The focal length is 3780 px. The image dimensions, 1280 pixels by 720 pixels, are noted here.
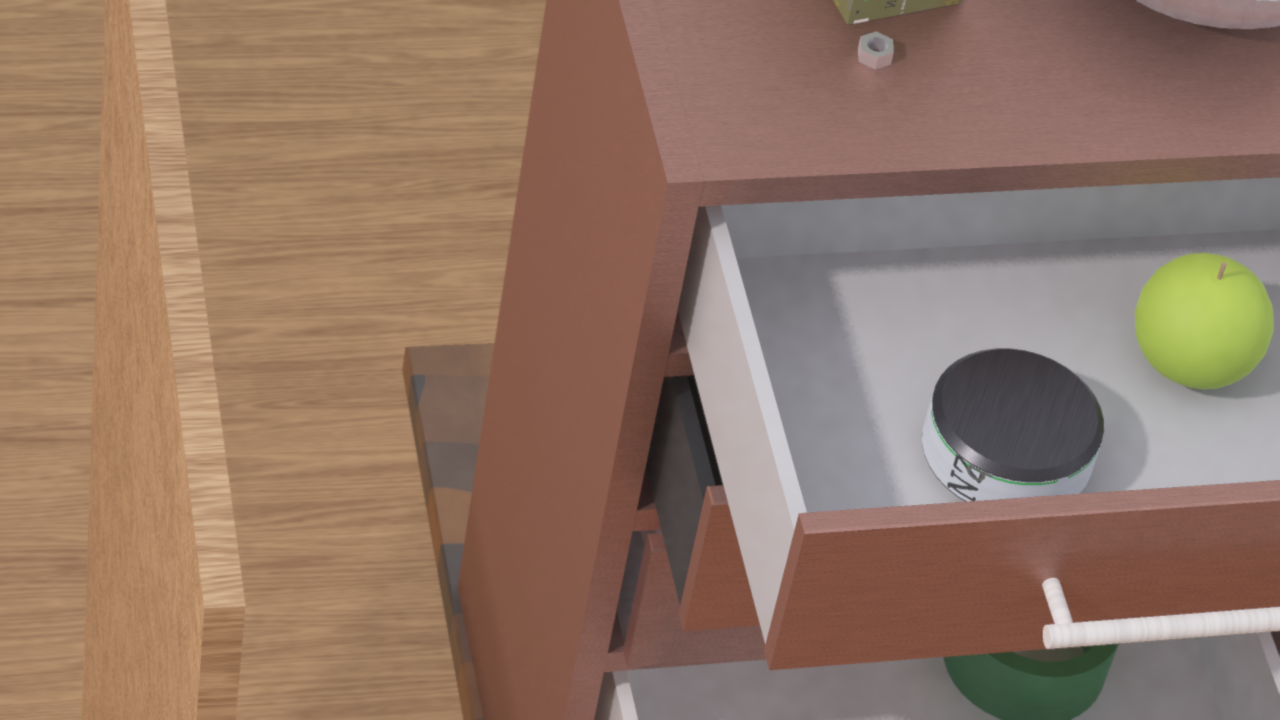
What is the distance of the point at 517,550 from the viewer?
2.203 metres

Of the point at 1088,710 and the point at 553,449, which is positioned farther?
the point at 1088,710

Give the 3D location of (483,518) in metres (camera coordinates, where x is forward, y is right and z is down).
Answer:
(2.305, -0.096, 0.097)

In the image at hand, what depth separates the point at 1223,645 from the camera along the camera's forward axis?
222.9cm

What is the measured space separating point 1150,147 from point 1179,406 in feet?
0.457

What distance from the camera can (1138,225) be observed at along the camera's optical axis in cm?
196.1

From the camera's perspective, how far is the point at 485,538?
2.303 m

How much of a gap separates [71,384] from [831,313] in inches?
74.29

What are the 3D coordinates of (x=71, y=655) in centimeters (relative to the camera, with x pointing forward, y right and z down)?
(346.0, -52.1, 27.1)

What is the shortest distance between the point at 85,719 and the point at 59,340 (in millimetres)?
991

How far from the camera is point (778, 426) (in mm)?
1739

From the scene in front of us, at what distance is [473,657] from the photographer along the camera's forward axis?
2368 millimetres

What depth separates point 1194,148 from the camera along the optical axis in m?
1.842

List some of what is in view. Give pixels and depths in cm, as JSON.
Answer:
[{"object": "nut", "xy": [878, 45], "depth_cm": 185.6}]

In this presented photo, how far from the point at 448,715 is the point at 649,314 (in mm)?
1669

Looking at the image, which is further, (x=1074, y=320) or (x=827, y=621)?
(x=1074, y=320)

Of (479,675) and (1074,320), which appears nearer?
(1074,320)

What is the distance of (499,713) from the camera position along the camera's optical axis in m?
2.291
